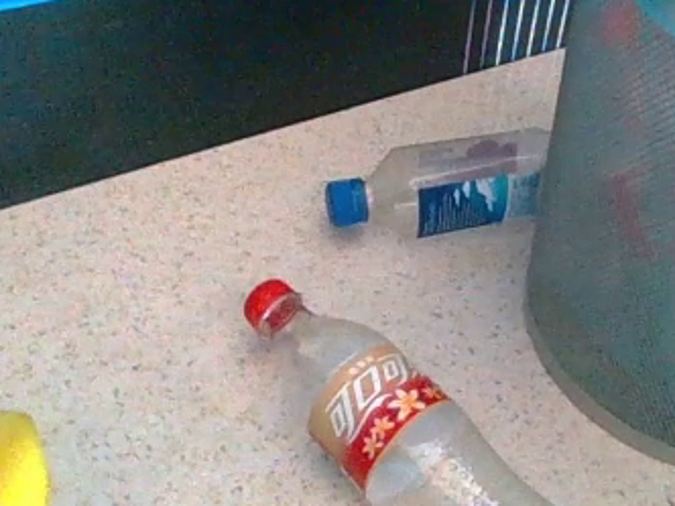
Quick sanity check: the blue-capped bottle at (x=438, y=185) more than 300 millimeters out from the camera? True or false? True.
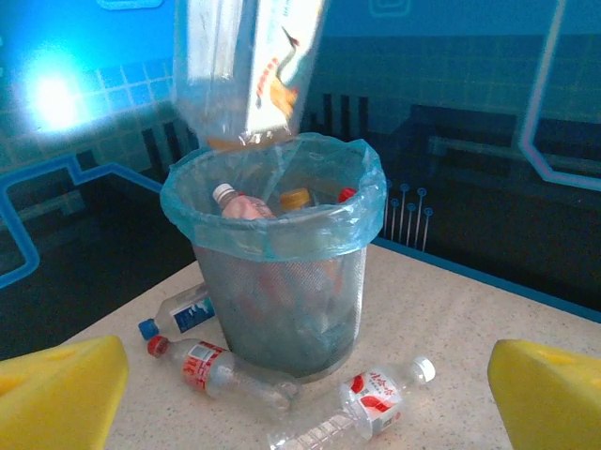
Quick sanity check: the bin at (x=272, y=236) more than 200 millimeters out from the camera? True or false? True.
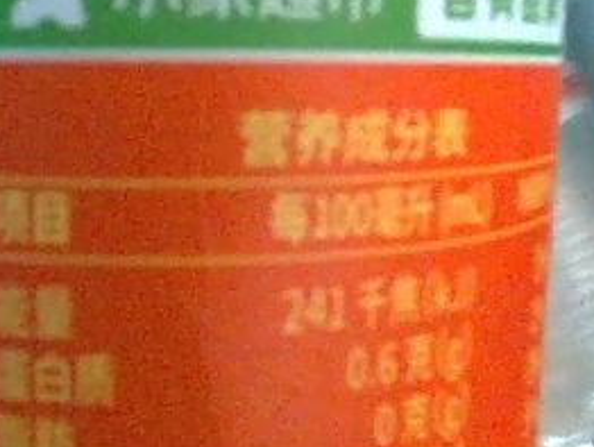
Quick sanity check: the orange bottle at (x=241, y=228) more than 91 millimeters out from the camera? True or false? False.
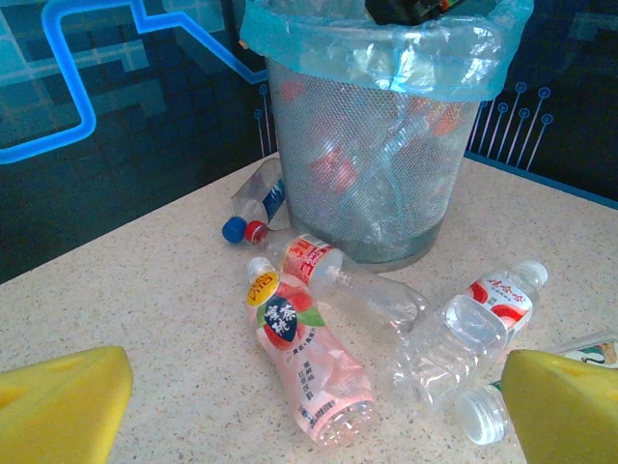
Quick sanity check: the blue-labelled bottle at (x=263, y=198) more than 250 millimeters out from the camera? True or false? True.
